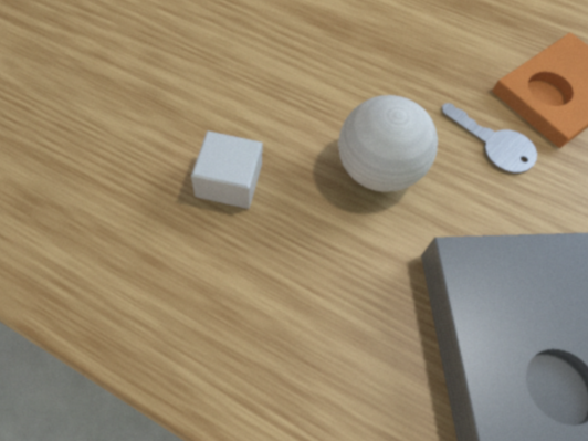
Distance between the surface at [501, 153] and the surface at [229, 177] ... 0.14m
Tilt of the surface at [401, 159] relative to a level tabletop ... 51 degrees
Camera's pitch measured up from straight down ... 25 degrees
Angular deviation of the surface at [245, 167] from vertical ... 89 degrees
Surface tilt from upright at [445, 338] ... 0 degrees
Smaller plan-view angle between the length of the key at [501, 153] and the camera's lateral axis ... 34 degrees
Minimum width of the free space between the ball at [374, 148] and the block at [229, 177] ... 0.04m
